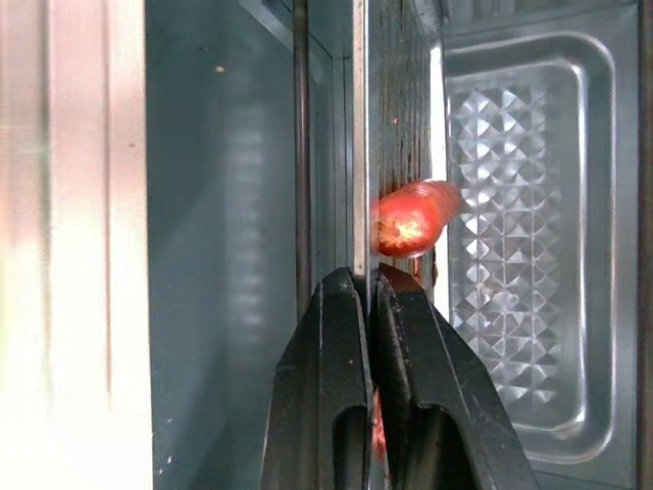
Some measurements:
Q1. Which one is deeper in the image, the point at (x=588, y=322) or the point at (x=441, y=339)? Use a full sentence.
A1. Of the point at (x=441, y=339) and the point at (x=588, y=322), the more remote from the camera is the point at (x=588, y=322).

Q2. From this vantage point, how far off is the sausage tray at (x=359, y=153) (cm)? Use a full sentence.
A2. The camera is separated from the sausage tray at (x=359, y=153) by 8.6 centimeters.

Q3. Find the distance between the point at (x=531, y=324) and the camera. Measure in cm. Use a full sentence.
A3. Judging by eye, the point at (x=531, y=324) is 26.4 centimeters from the camera.

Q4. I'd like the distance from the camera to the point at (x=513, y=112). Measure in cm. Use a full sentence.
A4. Judging by eye, the point at (x=513, y=112) is 26.8 centimeters from the camera.

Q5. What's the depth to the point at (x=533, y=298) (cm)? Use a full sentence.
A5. The point at (x=533, y=298) sits 26.4 centimeters from the camera.

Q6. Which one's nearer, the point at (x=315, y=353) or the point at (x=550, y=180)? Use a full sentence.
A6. Between the point at (x=315, y=353) and the point at (x=550, y=180), the one closer to the camera is the point at (x=315, y=353).

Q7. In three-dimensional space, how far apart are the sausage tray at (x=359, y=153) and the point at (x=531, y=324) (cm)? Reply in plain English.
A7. Straight-line distance, the sausage tray at (x=359, y=153) to the point at (x=531, y=324): 23.3 centimeters.

